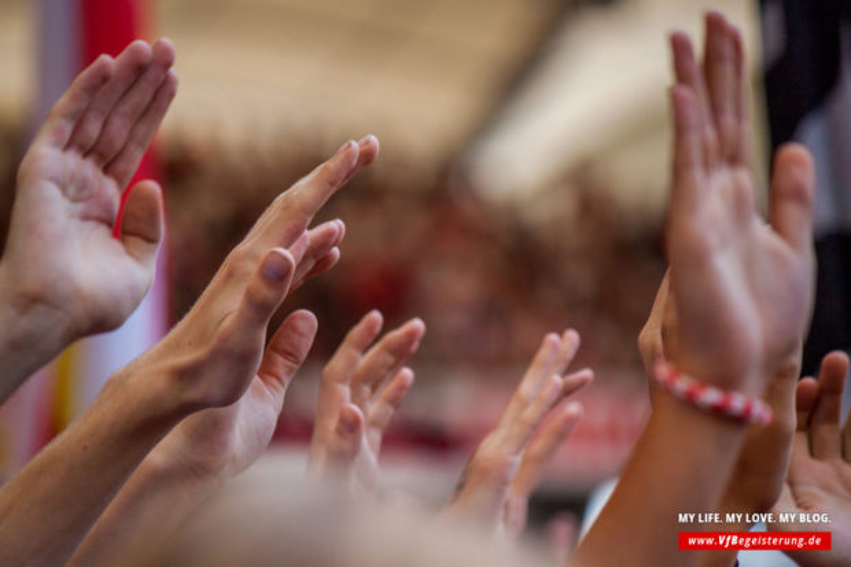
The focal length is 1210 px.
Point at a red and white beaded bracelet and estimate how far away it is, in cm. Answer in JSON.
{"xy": [711, 396], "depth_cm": 59.2}
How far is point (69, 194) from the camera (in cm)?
79.0
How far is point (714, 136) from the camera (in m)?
0.608
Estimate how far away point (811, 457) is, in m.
0.829
